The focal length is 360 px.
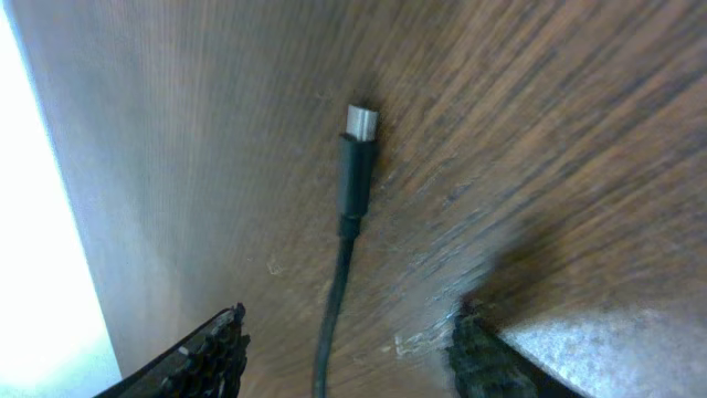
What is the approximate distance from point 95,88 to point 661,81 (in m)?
0.206

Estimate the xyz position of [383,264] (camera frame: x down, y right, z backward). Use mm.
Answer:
(20, 10, -107)

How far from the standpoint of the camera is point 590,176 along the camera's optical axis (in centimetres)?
6.3

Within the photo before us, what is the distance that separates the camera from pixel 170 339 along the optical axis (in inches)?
12.94

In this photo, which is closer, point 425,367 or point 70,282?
point 425,367

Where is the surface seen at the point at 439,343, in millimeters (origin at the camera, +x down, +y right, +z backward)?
(44, 27, -108)

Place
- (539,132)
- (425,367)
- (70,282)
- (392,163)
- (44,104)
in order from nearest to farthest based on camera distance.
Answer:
(539,132)
(392,163)
(425,367)
(44,104)
(70,282)

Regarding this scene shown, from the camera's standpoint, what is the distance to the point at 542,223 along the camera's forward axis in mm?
72

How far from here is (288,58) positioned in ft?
0.300

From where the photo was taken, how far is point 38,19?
0.560 feet

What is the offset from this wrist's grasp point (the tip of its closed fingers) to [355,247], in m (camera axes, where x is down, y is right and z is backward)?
(-0.020, 0.002, -0.016)

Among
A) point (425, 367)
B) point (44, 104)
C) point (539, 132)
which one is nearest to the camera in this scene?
point (539, 132)

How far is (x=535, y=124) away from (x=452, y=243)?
0.035 m

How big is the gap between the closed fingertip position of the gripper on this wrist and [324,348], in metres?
0.067

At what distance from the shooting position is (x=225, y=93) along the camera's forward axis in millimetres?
113

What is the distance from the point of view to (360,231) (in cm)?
10.5

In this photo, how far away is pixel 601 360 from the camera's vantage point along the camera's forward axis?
0.258 feet

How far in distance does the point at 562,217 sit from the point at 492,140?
0.066ft

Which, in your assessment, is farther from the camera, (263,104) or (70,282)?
(70,282)

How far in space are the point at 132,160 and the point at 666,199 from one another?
20.7 cm

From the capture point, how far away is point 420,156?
0.082 m

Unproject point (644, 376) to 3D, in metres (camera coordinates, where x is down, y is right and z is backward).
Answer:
(0.037, 0.062, -0.074)

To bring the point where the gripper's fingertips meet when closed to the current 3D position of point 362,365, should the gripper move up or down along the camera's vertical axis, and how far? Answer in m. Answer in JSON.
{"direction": "down", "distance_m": 0.031}

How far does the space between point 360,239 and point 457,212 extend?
0.034 m

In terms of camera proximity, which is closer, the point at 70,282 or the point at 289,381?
the point at 289,381

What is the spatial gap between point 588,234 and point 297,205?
0.263ft

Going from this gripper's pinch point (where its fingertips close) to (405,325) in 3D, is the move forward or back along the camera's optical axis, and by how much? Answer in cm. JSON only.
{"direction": "forward", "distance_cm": 1.9}
